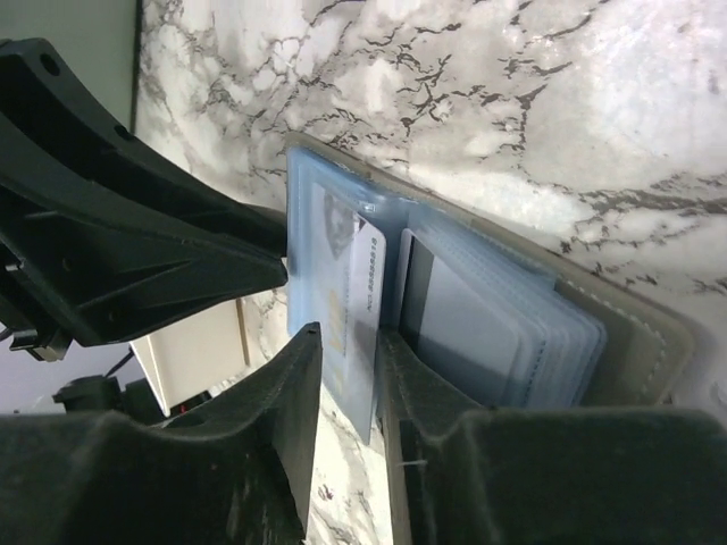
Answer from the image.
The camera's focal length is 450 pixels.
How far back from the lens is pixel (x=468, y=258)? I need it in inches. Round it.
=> 4 in.
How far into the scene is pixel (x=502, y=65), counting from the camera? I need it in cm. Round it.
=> I'd estimate 11 cm.
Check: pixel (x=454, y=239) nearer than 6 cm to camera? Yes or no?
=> no
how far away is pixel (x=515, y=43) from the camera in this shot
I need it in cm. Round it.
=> It's 10 cm away.
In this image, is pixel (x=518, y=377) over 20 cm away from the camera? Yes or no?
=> no
